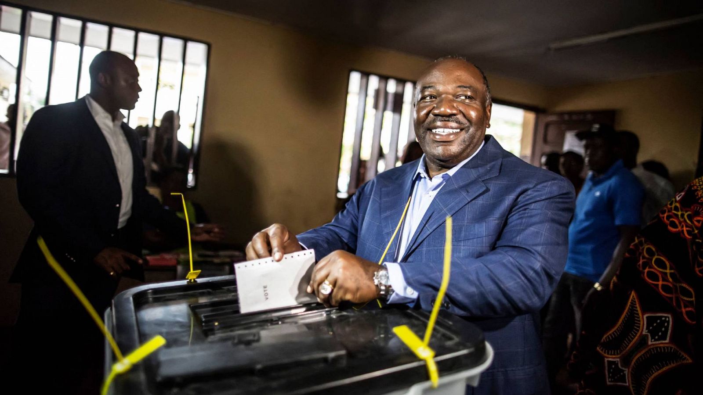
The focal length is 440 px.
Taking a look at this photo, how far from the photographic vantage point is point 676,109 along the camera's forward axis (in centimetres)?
455

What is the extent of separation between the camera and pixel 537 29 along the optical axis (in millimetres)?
3684

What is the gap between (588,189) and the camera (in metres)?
3.07

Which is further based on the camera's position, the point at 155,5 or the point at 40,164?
the point at 155,5

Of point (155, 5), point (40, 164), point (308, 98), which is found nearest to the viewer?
point (40, 164)

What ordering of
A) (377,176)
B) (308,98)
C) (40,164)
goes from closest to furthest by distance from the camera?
(377,176), (40,164), (308,98)

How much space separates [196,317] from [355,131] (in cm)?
396

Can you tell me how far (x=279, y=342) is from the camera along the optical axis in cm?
68

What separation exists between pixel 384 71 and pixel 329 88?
0.68 meters

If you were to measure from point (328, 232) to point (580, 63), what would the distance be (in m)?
4.32

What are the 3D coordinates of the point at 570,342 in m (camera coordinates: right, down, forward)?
(1.83, 1.22, 3.65)

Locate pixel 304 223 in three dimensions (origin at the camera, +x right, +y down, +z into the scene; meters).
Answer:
(-0.49, 0.26, 4.49)

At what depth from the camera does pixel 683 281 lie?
131 centimetres

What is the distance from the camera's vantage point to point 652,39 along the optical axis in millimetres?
3725

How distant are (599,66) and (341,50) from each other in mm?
2762

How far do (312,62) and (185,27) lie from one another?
118 cm

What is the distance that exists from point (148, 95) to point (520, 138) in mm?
4837

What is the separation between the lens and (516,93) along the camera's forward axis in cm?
563

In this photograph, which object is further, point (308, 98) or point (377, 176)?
point (308, 98)

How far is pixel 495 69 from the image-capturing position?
16.8 feet

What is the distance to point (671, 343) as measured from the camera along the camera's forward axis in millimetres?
1308

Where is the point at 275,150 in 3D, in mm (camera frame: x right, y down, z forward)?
(-738, -456, 4246)

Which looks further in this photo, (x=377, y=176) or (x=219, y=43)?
(x=219, y=43)
